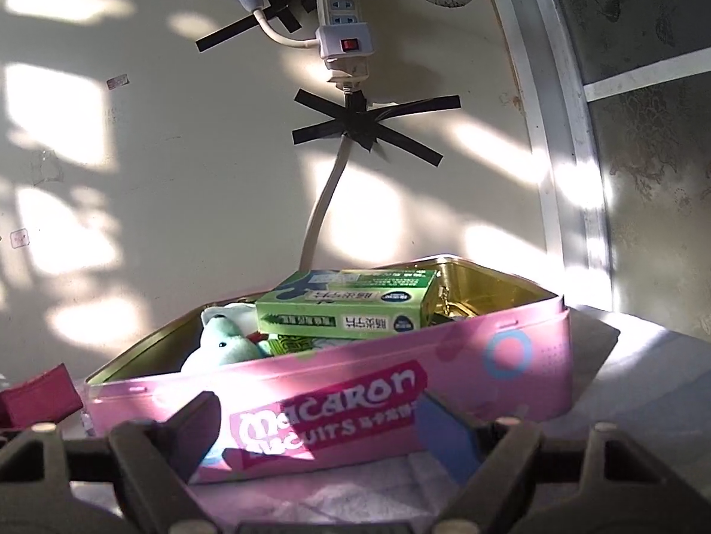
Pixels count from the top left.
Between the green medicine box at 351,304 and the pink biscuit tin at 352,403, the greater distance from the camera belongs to the green medicine box.
